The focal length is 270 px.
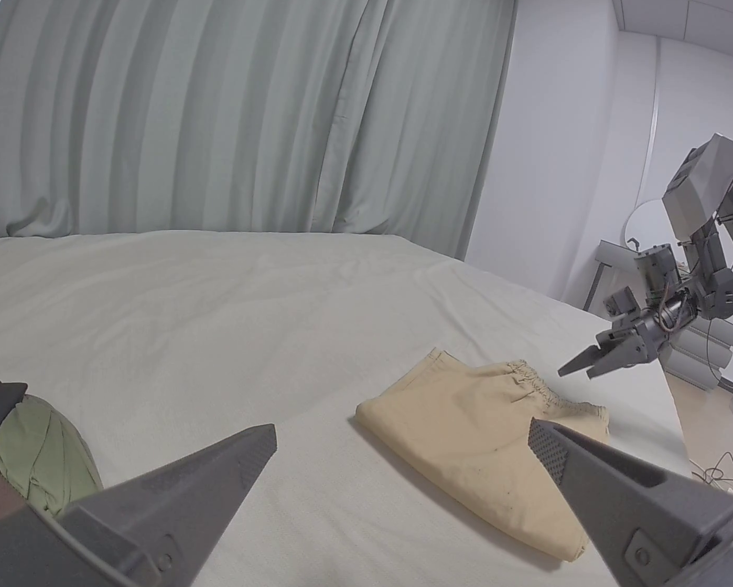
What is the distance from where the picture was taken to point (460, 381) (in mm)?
349

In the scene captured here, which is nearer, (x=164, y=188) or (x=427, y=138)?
(x=164, y=188)

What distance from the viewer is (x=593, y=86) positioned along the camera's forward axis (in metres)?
1.229

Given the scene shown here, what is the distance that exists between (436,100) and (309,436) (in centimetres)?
177.4

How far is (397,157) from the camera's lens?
1411 mm

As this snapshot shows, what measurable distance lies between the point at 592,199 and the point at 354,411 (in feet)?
8.133

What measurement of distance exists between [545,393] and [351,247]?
0.931 meters

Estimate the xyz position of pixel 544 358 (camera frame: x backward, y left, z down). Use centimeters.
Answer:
(-46.4, -35.1, 13.2)

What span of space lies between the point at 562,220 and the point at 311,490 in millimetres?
2195

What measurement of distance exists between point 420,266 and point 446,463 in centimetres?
84.8

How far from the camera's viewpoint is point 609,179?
1.615 m

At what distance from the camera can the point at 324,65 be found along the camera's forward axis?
97.8cm

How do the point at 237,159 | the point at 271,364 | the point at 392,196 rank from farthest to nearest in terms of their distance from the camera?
the point at 392,196
the point at 237,159
the point at 271,364

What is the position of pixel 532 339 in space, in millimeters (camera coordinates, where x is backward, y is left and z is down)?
(-537, -370, 104)

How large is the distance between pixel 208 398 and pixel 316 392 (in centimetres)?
12.4

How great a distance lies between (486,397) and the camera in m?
0.314

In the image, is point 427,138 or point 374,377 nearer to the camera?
point 374,377

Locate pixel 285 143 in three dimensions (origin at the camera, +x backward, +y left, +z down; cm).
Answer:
(-106.0, 35.7, -63.7)

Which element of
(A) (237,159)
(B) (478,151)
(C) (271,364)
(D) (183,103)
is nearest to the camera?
(C) (271,364)

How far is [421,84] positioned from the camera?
4.159 ft

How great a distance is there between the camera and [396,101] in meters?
1.237

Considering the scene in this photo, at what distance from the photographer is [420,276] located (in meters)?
0.872

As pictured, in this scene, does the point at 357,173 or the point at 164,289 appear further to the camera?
the point at 357,173
